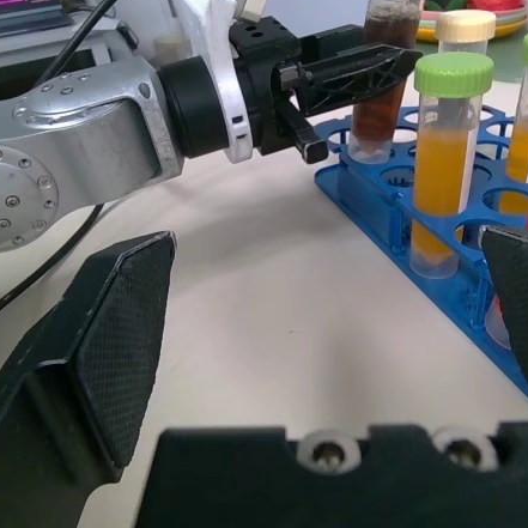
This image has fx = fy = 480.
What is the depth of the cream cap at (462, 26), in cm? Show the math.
Actual size ≈ 3.5 cm
Opposite edges: (436, 26), (495, 26)
Size in the image = 495 - 436 = 59 px
Depth = focal length · actual size / size in the image = 480 · 3.5 / 59 = 28.5 cm
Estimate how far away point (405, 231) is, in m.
0.28
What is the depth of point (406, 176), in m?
0.29
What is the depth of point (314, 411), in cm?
20.0
